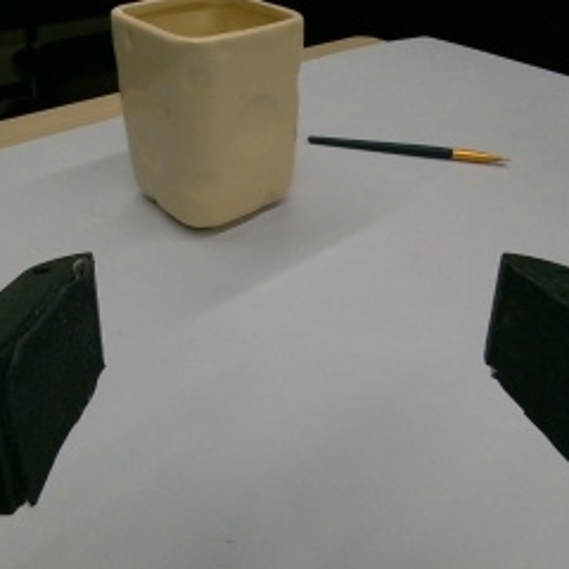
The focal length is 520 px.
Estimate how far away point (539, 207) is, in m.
0.35
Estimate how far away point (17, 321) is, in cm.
7.7
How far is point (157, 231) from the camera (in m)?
0.31
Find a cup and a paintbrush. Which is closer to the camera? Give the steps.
Cup: at (207, 105), depth ≈ 25.4 cm
Paintbrush: at (406, 150), depth ≈ 39.7 cm
Compare the depths: 25.4 < 39.7
Closer: cup
